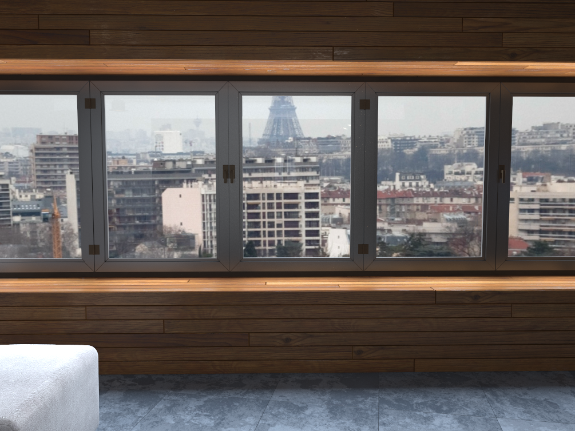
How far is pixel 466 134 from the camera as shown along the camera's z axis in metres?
3.62

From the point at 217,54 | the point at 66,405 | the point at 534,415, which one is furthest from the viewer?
the point at 217,54

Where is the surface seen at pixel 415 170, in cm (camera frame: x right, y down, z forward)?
(91, -33, 363)

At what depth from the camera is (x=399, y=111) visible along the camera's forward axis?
359 cm

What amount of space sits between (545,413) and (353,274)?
146 cm

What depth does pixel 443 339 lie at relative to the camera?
3.24m

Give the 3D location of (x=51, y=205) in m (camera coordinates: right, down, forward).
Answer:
(-1.67, -0.07, 3.60)

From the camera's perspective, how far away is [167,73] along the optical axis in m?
3.46

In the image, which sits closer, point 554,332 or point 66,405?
point 66,405

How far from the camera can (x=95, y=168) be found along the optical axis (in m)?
3.56

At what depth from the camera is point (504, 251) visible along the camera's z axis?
12.0ft

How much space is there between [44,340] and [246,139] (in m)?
1.85

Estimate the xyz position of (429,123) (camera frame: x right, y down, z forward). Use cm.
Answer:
(101, -65, 360)

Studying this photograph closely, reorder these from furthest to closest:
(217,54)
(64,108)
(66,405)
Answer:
1. (64,108)
2. (217,54)
3. (66,405)

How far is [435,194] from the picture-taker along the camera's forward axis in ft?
12.0

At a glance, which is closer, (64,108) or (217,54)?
(217,54)

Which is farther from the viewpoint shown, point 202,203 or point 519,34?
point 202,203

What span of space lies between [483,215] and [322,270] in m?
1.22

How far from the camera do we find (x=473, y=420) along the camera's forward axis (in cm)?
260

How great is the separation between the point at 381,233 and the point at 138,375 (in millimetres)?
1895

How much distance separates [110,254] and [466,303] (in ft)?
8.04

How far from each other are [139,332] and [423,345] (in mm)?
1802

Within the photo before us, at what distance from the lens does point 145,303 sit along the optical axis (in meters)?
3.18
